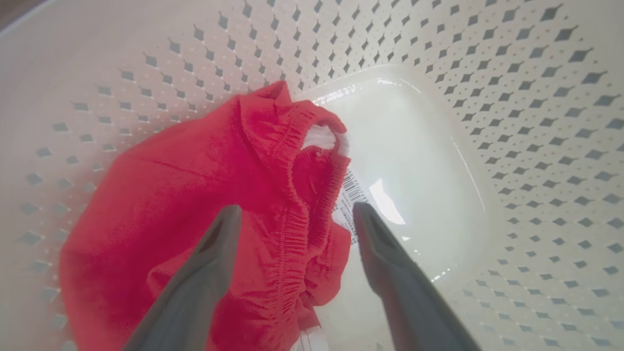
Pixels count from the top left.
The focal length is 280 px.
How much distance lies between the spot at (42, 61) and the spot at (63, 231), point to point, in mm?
96 mm

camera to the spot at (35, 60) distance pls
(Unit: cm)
11.0 cm

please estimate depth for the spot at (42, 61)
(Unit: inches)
4.4 in

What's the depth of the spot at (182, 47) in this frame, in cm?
15.7 cm

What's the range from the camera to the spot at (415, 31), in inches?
7.3 in

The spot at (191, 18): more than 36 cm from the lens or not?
no

